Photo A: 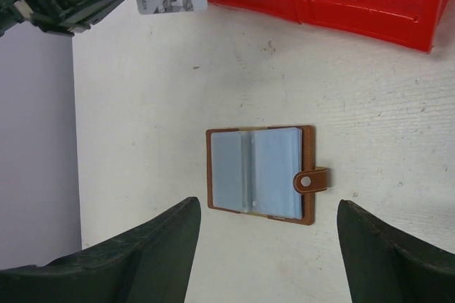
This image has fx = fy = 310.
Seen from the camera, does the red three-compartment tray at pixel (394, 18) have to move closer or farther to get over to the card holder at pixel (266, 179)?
Farther.
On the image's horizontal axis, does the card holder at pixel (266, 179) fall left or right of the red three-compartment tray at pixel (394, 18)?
Left.
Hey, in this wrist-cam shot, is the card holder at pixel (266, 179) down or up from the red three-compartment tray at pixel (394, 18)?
Down.
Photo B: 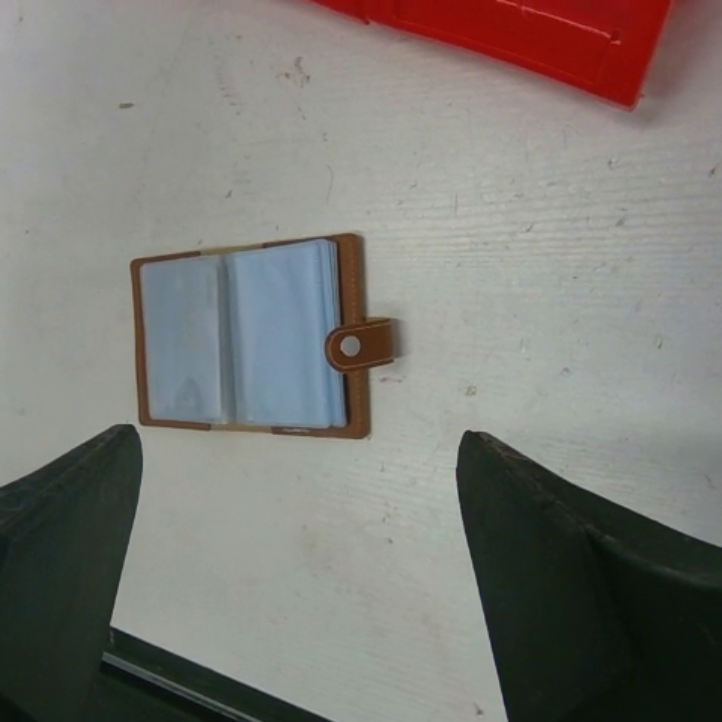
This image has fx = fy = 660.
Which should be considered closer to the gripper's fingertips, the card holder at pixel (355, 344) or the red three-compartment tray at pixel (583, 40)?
The card holder.
